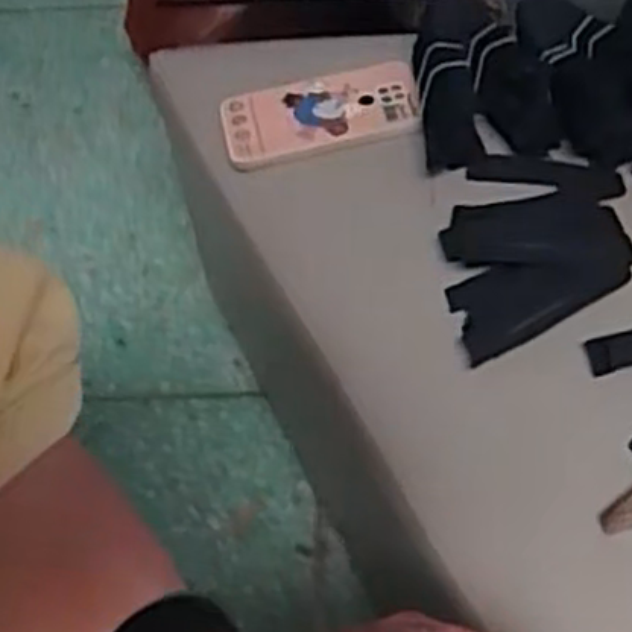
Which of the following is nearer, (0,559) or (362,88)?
(0,559)

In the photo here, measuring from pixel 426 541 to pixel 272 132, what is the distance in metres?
0.321

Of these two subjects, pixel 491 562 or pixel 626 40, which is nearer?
pixel 491 562

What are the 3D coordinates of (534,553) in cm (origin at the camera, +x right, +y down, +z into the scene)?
(13.5, 14.6, 66.1)

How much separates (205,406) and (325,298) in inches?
16.29

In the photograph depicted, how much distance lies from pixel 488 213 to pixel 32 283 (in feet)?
1.330

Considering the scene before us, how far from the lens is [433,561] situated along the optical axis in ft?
2.239

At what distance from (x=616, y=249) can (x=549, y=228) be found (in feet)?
0.158

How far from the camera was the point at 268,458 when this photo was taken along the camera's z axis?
41.30 inches

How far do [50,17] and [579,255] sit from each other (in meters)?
1.097

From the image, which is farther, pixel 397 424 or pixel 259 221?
pixel 259 221

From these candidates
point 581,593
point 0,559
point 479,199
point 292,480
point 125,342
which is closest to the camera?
point 0,559

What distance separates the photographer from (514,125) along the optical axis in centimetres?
74.1

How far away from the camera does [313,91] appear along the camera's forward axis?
821mm

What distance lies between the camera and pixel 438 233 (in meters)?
0.717

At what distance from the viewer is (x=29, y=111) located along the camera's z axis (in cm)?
143.3

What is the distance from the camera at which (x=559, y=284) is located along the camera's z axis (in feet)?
2.186

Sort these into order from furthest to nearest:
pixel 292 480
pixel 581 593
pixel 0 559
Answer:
pixel 292 480 > pixel 581 593 > pixel 0 559

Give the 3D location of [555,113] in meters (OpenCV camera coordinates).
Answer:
(0.173, -0.146, 0.740)

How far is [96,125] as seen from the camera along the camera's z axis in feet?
4.473

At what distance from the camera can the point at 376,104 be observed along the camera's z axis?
0.798 metres

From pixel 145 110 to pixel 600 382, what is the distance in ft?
3.048

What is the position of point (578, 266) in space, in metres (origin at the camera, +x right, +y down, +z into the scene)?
(0.170, -0.032, 0.671)
